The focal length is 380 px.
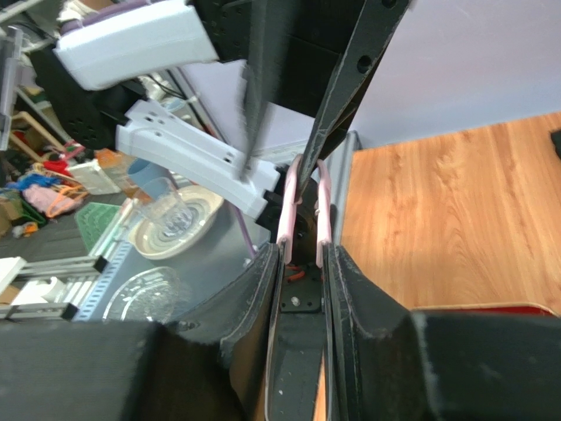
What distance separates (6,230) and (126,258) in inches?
138.80

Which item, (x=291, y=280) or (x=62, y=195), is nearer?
(x=291, y=280)

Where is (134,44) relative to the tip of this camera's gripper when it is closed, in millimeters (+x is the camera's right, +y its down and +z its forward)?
(-140, -169, 200)

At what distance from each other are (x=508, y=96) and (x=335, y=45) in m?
0.560

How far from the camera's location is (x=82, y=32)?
36.8 centimetres

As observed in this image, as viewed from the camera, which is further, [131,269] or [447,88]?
[131,269]

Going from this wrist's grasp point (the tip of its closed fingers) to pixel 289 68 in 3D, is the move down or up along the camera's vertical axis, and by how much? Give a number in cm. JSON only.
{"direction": "up", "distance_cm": 10.4}

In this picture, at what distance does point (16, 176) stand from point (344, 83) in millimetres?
4092

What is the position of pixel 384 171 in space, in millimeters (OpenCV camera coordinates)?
(183, -68, 647)

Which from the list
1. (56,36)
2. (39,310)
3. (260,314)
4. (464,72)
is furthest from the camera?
(39,310)

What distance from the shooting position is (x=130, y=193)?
90.6 centimetres

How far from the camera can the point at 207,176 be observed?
457 millimetres

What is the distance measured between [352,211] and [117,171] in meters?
0.552

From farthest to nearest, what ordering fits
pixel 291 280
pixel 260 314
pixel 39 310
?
1. pixel 39 310
2. pixel 291 280
3. pixel 260 314

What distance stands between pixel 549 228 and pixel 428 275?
0.520 feet

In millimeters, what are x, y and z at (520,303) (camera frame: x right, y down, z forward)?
(268, 103, 402)

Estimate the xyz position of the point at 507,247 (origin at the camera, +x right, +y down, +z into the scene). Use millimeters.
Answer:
(285, 47, 455)

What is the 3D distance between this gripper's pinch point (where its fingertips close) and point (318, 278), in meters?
0.400

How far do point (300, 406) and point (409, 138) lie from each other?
531mm

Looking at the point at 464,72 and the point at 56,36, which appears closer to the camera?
the point at 56,36

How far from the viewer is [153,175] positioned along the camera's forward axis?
80.2 centimetres

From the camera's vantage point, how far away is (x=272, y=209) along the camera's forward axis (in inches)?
18.27

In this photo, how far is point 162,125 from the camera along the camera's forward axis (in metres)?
0.447

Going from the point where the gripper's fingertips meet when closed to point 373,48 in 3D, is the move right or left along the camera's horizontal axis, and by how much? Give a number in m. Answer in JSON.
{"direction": "right", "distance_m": 0.041}

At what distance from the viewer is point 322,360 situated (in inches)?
18.07

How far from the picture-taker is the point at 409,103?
0.686 meters

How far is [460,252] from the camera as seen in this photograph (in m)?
0.480
